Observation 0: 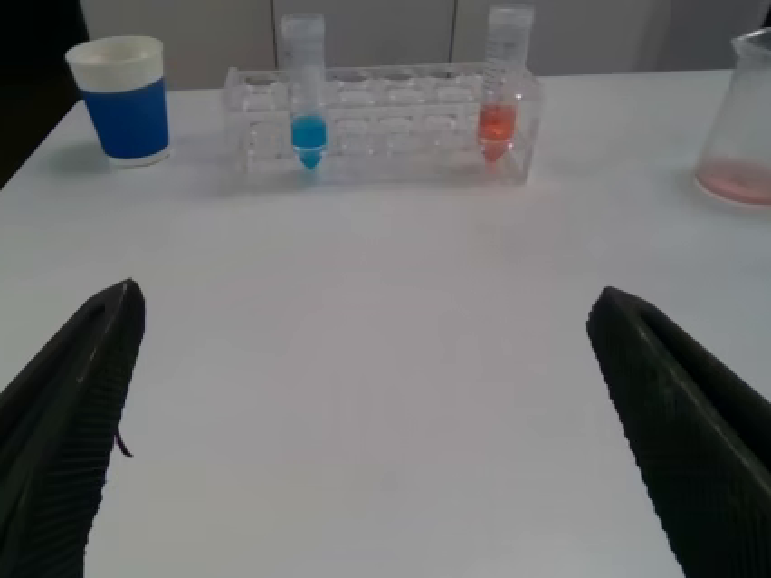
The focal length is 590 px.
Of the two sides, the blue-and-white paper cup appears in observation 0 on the left.
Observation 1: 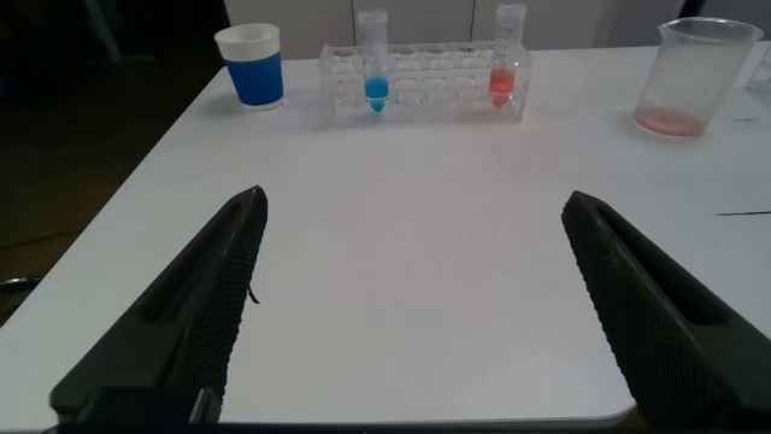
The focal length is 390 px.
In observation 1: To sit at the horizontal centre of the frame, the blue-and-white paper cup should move right.
